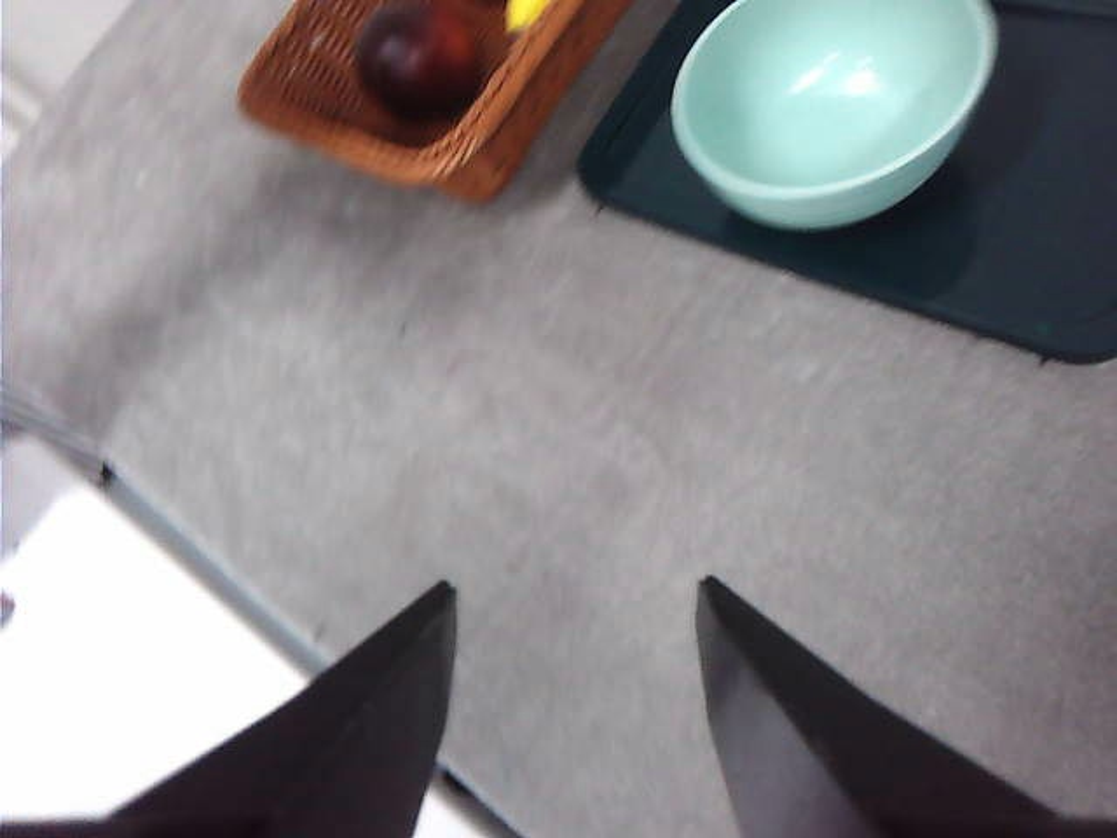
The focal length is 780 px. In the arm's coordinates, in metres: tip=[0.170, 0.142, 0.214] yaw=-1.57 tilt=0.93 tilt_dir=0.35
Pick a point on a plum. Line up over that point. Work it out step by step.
Plum: at (421, 58)
Spot straight below the gripper: (795, 735)
Error right in the image ≈ -0.144 m
Error up in the image ≈ 0.332 m
Image right, in the arm's axes = (cos(yaw), sin(yaw)) = (cos(-1.57), sin(-1.57)) = (0.001, -1.000)
Image up, in the arm's axes = (-sin(yaw), cos(yaw)) = (1.000, 0.001)
Move = error right × image right + error up × image up = -0.144 × (0.001, -1.000) + 0.332 × (1.000, 0.001) = (0.332, 0.144) m
Target = tip + move = (0.170, 0.142) + (0.332, 0.144) = (0.502, 0.286) m
Distance to move = √(0.332² + 0.144²) = 0.362 m
Already lined up (within 0.02 m)? 0.362 ≥ 0.02, so no
